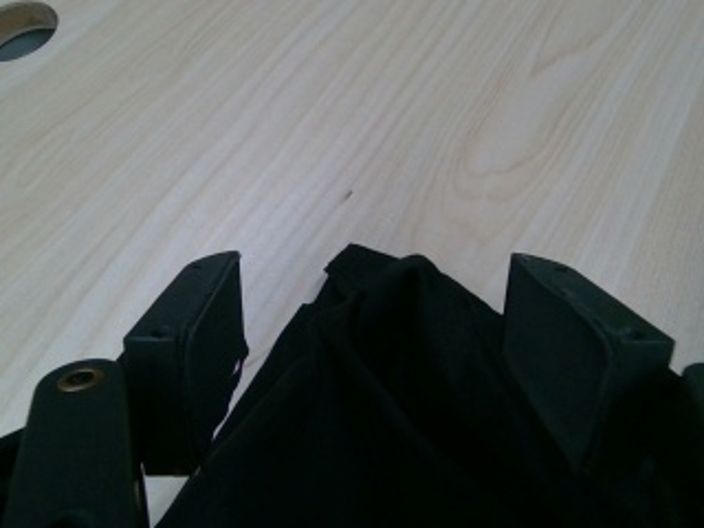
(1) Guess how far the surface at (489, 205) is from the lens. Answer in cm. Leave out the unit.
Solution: 20.1
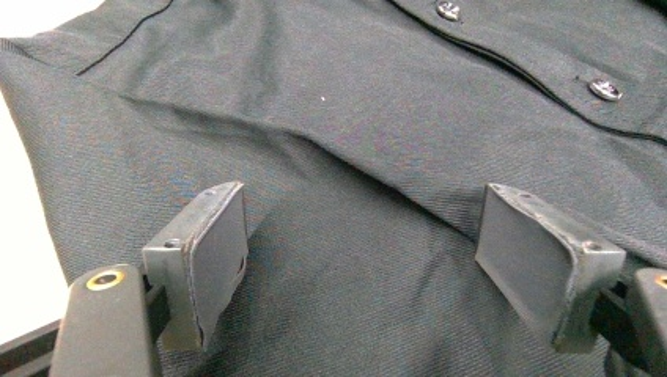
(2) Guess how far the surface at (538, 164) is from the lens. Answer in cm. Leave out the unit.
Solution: 11.8
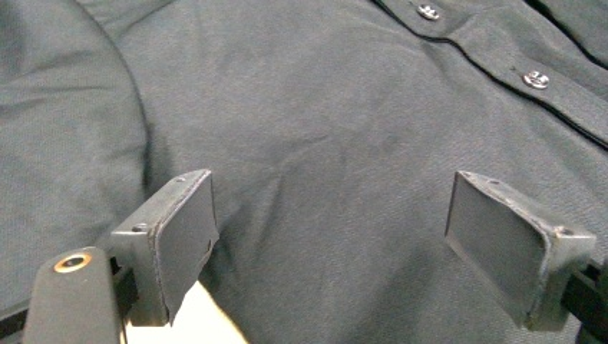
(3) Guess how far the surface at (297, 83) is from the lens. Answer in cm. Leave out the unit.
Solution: 14.1
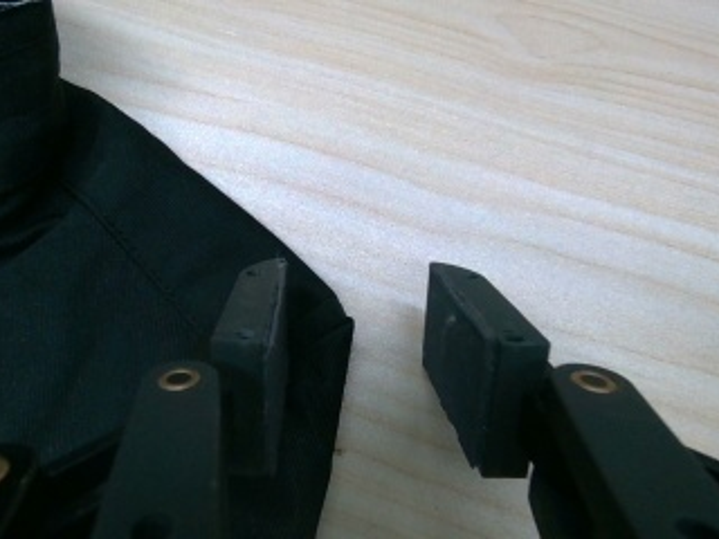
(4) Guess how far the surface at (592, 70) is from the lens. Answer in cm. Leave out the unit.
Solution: 14.5
